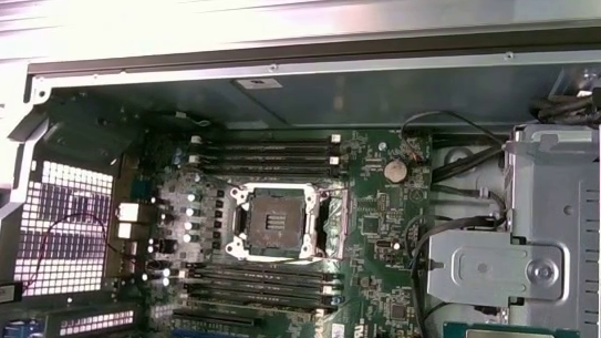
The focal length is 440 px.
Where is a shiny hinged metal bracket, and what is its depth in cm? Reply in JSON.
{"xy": [477, 266], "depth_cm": 28.3}
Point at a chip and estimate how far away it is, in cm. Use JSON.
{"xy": [399, 313], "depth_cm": 37.0}
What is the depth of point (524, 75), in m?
0.246
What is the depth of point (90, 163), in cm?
38.9
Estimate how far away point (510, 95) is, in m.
0.288
